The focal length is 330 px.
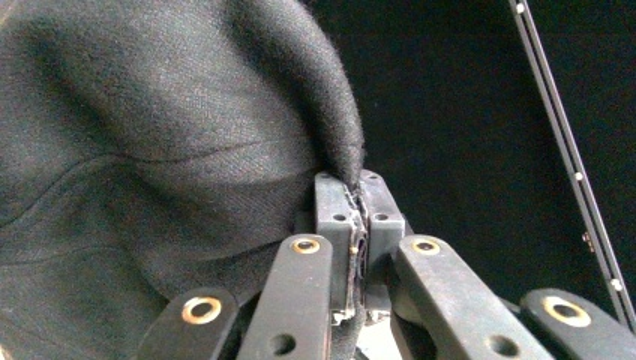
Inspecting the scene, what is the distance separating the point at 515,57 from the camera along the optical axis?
104.4 cm

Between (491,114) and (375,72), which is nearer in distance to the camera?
(491,114)

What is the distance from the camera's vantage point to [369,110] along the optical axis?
133.4 cm

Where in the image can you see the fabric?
(150, 150)

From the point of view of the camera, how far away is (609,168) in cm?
96.4

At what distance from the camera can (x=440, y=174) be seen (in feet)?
4.053

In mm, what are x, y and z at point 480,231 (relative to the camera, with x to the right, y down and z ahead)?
(601, 190, 1199)

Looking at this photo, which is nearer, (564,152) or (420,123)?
(564,152)

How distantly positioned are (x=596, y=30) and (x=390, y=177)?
0.772m

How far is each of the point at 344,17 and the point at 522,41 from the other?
653mm

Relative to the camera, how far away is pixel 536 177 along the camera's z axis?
42.22 inches

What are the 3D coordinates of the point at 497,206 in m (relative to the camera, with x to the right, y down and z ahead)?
(0.636, 0.092, 1.152)

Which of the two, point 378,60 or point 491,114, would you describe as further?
point 378,60

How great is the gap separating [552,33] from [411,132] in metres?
0.520

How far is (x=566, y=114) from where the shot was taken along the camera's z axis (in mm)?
997

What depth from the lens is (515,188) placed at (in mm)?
1112

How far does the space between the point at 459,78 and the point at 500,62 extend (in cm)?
13.1

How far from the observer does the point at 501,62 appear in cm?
106.8
